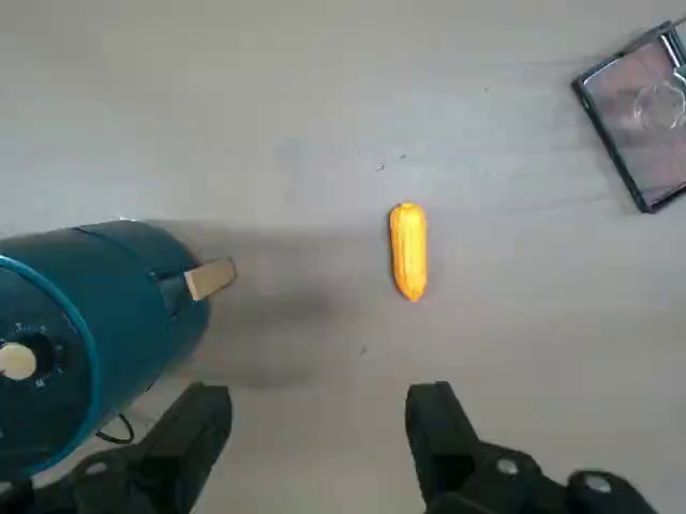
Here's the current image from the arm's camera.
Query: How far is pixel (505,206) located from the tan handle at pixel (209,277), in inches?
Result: 16.1 inches
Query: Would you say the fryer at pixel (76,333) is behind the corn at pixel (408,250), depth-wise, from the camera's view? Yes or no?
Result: No
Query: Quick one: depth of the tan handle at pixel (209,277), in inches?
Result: 20.5 inches
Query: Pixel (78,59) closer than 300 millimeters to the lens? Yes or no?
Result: No
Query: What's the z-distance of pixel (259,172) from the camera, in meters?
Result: 0.575 meters
